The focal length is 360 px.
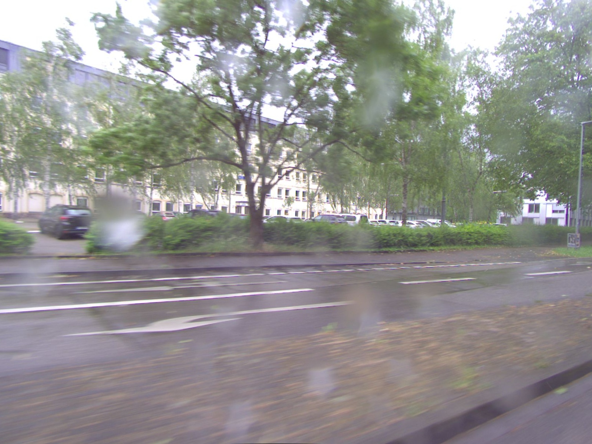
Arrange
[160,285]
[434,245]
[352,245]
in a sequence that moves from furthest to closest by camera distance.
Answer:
[434,245] > [352,245] > [160,285]

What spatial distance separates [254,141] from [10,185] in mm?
28837

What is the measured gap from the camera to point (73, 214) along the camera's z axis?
1671 cm

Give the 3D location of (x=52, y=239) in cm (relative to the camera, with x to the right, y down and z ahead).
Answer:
(-1046, 72, 1514)

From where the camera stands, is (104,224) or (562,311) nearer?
(562,311)

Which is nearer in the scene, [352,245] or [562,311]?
[562,311]

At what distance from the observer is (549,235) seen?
125 ft

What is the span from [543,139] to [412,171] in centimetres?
1494

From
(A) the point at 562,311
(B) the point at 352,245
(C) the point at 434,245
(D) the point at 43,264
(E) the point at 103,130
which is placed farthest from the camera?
(C) the point at 434,245

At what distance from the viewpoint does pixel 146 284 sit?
1268 cm

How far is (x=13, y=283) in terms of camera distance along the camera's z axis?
10.8 m

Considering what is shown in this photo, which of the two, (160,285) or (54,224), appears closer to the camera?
(160,285)

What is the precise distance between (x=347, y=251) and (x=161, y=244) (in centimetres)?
816

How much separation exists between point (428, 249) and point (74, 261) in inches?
664

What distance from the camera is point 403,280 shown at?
9079mm

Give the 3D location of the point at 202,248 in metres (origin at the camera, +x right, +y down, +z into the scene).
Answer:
(-3.51, 0.94, 13.47)

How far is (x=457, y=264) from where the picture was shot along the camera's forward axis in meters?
13.8

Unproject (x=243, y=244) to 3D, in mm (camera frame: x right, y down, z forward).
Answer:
(-2120, 874, 14568)

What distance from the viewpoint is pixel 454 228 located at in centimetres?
2403

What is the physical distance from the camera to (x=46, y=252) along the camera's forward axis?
36.1ft

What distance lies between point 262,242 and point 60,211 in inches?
383

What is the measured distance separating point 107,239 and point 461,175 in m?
28.1

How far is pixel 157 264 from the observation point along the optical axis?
10910mm
